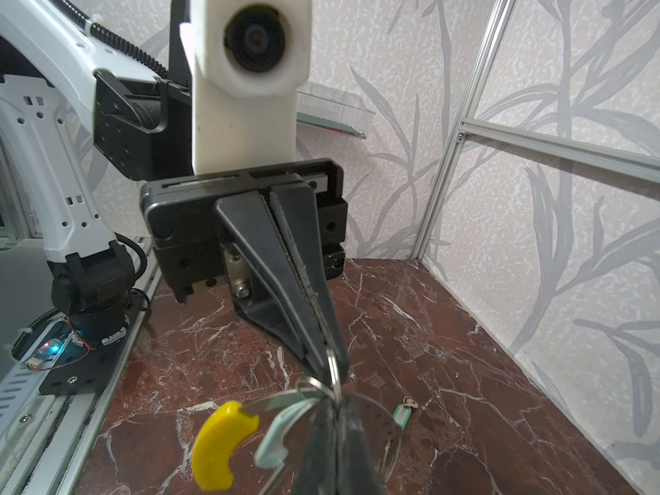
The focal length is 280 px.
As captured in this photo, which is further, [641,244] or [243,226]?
[641,244]

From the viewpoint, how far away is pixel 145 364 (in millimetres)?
423

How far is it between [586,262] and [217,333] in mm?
675

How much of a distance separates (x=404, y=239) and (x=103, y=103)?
0.826 metres

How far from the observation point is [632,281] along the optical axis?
0.440 metres

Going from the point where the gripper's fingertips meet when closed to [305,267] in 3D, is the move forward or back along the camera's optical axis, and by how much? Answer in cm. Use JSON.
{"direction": "forward", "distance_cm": 1.7}

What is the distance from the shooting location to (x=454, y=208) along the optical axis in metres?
0.806

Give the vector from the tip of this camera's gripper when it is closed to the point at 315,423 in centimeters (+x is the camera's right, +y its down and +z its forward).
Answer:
(-0.4, -0.5, -1.6)

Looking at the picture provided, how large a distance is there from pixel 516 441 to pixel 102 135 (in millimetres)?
619

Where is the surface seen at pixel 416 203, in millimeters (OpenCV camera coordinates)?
(271, -127, 868)

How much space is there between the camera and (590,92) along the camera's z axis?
1.647 ft

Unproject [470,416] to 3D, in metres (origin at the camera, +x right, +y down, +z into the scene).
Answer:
(0.229, 0.256, 0.447)

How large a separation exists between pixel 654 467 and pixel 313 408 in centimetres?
62.5

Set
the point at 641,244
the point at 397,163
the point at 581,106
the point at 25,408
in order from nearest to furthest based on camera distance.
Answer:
the point at 25,408
the point at 641,244
the point at 581,106
the point at 397,163

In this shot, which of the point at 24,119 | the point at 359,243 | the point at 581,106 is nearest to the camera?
the point at 24,119

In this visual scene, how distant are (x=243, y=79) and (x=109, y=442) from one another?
42.5 cm

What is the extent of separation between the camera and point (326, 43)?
2.064 feet

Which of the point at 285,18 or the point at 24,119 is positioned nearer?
the point at 285,18

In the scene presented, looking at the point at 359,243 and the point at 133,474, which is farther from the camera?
the point at 359,243

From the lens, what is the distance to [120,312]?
0.438m

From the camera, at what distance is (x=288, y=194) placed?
12.9 centimetres

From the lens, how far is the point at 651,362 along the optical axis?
41.5 centimetres

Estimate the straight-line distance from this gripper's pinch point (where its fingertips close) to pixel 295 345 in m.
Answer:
0.025

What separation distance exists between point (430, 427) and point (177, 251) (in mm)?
440

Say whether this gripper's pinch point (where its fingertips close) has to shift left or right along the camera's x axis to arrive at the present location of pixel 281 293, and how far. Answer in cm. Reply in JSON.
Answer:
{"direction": "left", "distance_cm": 1.8}

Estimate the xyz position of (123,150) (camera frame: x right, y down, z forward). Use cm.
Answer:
(-15.2, -6.7, 20.8)

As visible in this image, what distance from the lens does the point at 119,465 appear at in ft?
1.031
